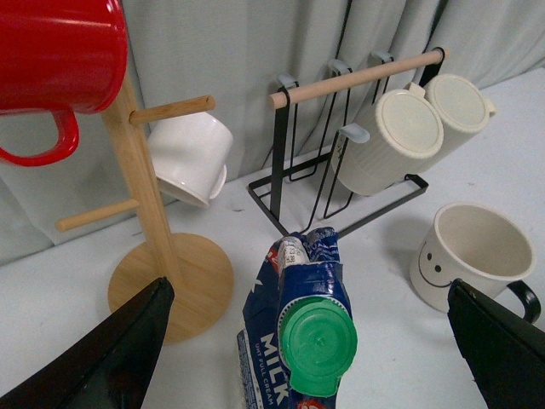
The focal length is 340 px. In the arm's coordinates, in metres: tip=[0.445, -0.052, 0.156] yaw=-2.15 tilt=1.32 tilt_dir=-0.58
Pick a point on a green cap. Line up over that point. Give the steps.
Green cap: pixel (317, 341)
Where the gripper would land: (290, 337)
Gap right in the picture ≈ 0.010 m
Gap up in the picture ≈ -0.001 m
Picture right, in the arm's axes = (cos(yaw), sin(yaw)) = (cos(-2.15), sin(-2.15)) = (-0.547, -0.837)
Picture up, in the arm's axes = (-sin(yaw), cos(yaw)) = (0.837, -0.547)
Move = gap right × picture right + gap up × picture up = 0.010 × (-0.547, -0.837) + (-0.001) × (0.837, -0.547) = (-0.006, -0.008) m
New position = tip + move = (0.445, -0.052) + (-0.006, -0.008) = (0.439, -0.060) m
Distance to move = √((-0.006)² + (-0.008)²) = 0.010 m
Lined up already (within 0.02 m)? 0.010 < 0.02, so yes
